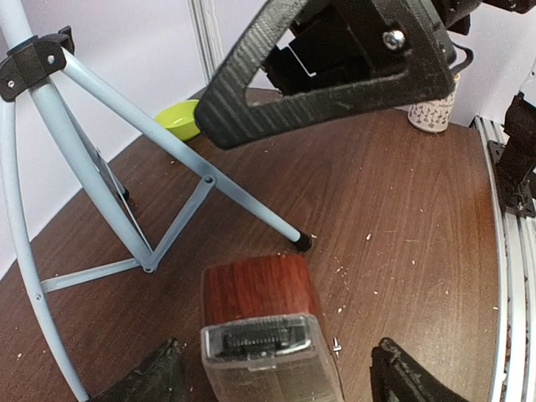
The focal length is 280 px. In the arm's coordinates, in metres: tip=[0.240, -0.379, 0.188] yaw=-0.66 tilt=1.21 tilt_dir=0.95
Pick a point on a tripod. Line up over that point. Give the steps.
Tripod: at (95, 179)
Spot straight below the gripper: (278, 355)
Gap right in the image ≈ -0.155 m
Gap up in the image ≈ 0.131 m
Image right, in the arm's axes = (cos(yaw), sin(yaw)) = (cos(-0.66), sin(-0.66)) = (0.790, -0.613)
Image up, in the arm's axes = (-sin(yaw), cos(yaw)) = (0.613, 0.790)
Move = gap right × image right + gap up × image up = -0.155 × (0.790, -0.613) + 0.131 × (0.613, 0.790) = (-0.042, 0.199) m
New position = tip + move = (0.240, -0.379) + (-0.042, 0.199) = (0.198, -0.180) m
Length of the move = √((-0.042)² + 0.199²) = 0.203 m
Lined up already (within 0.02 m)? 0.203 ≥ 0.02, so no
